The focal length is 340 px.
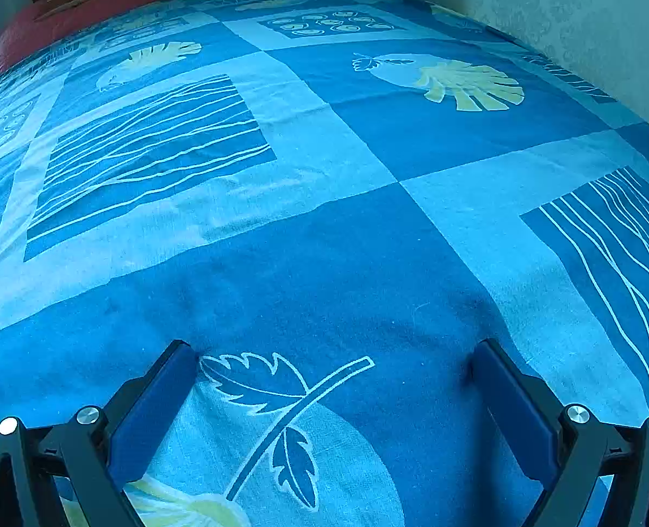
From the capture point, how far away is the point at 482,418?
0.090 metres

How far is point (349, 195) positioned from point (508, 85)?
0.693 feet

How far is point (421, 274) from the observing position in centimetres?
12.0

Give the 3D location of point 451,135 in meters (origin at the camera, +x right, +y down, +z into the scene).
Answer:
(0.074, -0.074, 0.174)

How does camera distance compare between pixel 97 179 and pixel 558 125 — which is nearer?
pixel 97 179

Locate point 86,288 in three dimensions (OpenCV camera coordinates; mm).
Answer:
(-103, 12, 118)

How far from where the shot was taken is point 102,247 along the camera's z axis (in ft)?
0.430

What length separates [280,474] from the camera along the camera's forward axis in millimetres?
83

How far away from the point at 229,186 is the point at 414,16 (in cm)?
45.1

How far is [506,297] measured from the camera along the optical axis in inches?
4.44

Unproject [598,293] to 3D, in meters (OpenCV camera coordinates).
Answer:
(0.121, 0.015, 0.112)

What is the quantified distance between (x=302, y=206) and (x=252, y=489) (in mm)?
110

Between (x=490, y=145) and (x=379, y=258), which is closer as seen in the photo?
(x=379, y=258)

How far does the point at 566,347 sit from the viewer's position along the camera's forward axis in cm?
10.0

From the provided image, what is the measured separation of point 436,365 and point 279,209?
8.8 centimetres

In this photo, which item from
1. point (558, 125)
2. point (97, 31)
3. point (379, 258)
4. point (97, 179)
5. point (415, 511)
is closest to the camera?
point (415, 511)

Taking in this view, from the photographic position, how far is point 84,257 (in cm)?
12.8

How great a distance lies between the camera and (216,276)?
12.2 centimetres

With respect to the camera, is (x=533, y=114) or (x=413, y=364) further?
(x=533, y=114)

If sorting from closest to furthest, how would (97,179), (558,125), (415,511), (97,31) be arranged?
(415,511) → (97,179) → (558,125) → (97,31)

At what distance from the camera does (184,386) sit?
0.095 metres

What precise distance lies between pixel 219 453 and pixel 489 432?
84 millimetres

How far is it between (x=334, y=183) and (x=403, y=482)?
123 millimetres
